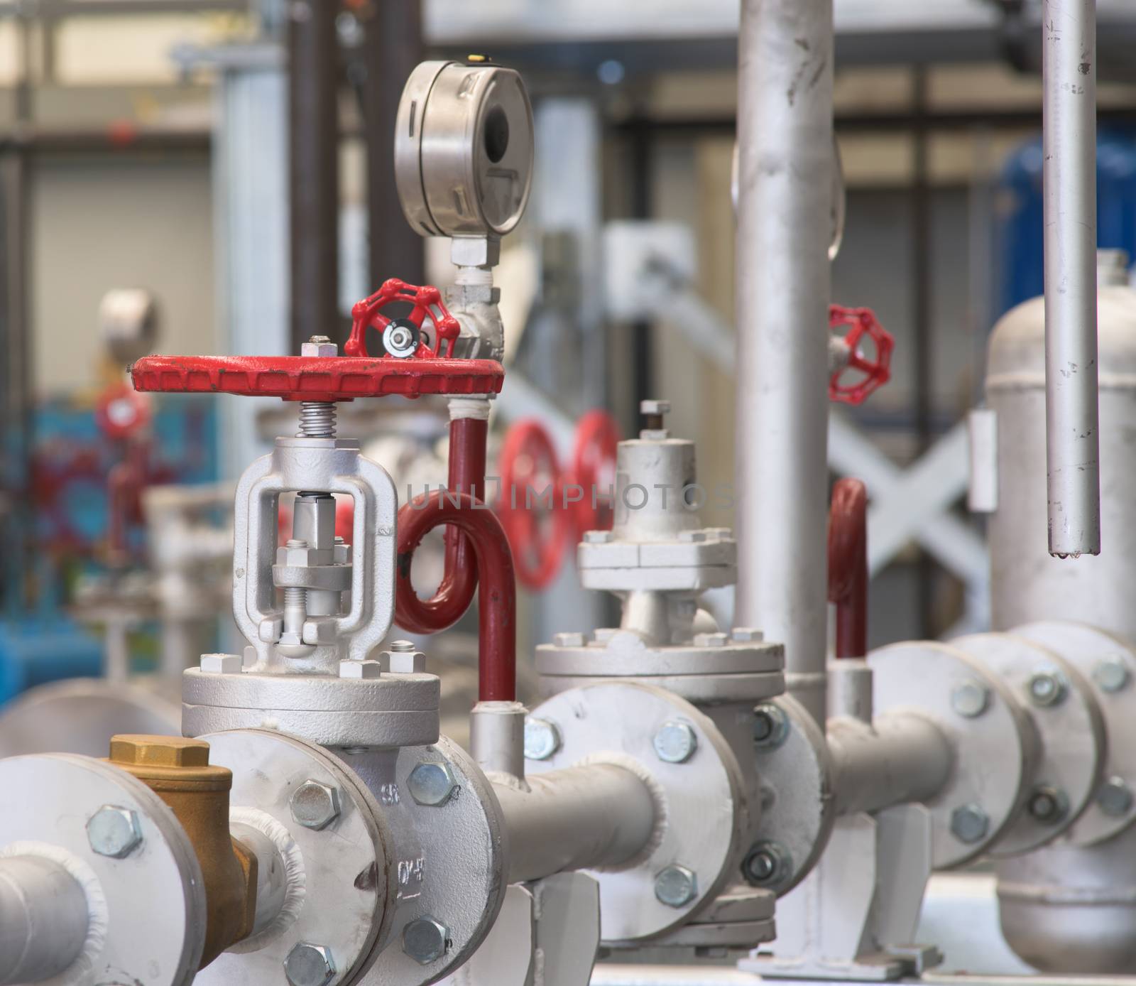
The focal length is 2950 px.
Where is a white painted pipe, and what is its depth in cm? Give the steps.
Position in the image: (575, 819)
Edge pixels: (509, 832), (653, 803)
Size in the image = √((653 − 509)² + (832 − 803)²) = 147 px
Actual size ≈ 9.1 cm
Distance = focal length × actual size / size in the image = 2950 × 9.1 / 147 = 182.6 cm
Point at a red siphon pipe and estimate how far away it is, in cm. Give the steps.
Position in the image: (456, 538)
Edge pixels: (431, 631), (478, 418)
Size in the image = √((478 − 431)² + (631 − 418)²) = 218 px
Actual size ≈ 13.7 cm
Distance = focal length × actual size / size in the image = 2950 × 13.7 / 218 = 185.4 cm
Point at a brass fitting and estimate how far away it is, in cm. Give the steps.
Position in the image: (201, 828)
Edge pixels: (158, 737), (247, 935)
Size in the image = √((247 − 158)² + (935 − 737)²) = 217 px
Actual size ≈ 11.2 cm
Distance = focal length × actual size / size in the image = 2950 × 11.2 / 217 = 152.3 cm
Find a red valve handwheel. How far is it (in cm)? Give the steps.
Position in the image: (335, 367)
Edge pixels: (134, 381), (495, 360)
Size in the image = √((495 − 134)² + (381 − 360)²) = 362 px
Actual size ≈ 20.0 cm
Distance = focal length × actual size / size in the image = 2950 × 20.0 / 362 = 163.0 cm
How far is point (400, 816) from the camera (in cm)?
168.1
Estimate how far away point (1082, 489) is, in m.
1.750
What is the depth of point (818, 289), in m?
2.142
